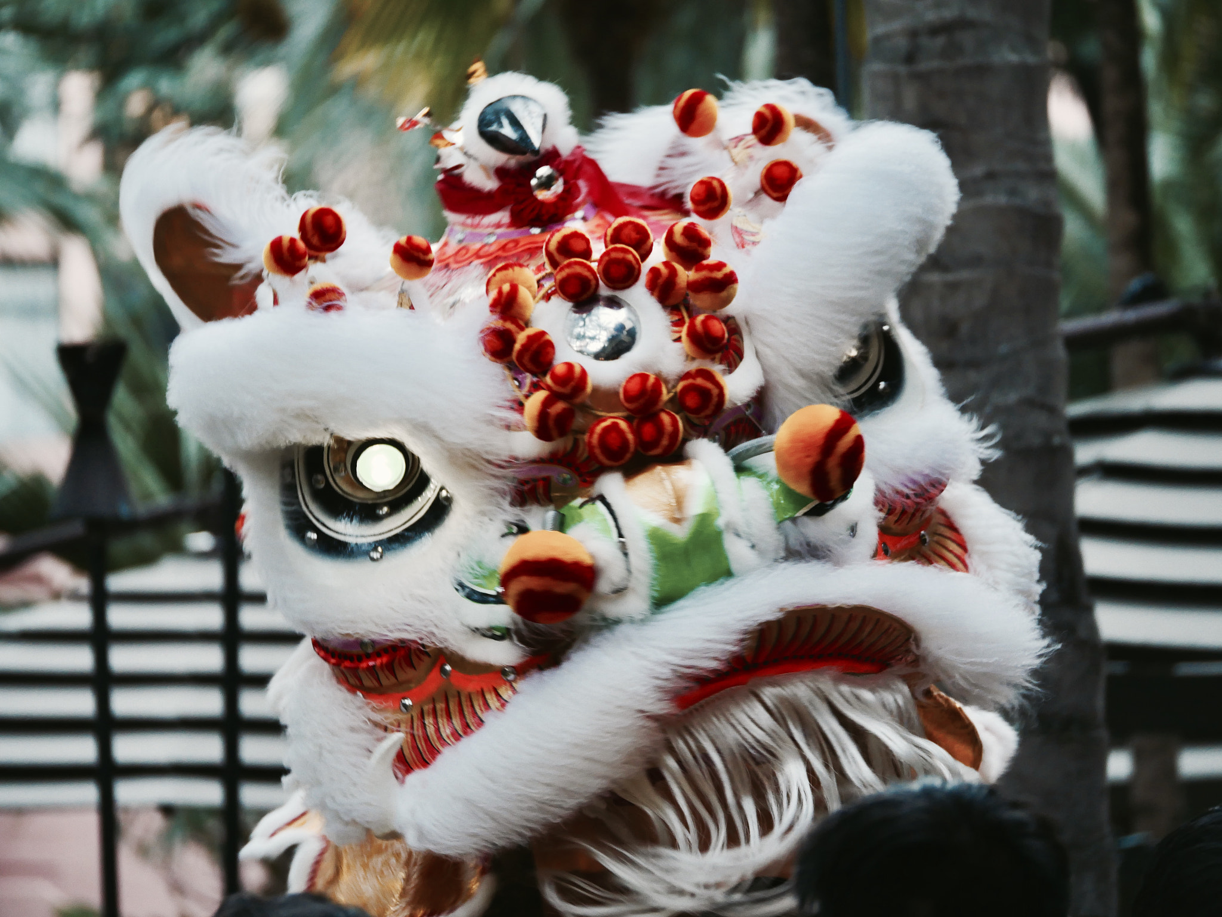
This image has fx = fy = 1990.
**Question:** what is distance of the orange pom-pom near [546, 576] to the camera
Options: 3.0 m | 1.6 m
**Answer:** 1.6 m

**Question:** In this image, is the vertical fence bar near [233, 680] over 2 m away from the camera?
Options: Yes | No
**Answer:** Yes

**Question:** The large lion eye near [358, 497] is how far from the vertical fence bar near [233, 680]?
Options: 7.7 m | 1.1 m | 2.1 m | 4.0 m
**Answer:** 1.1 m

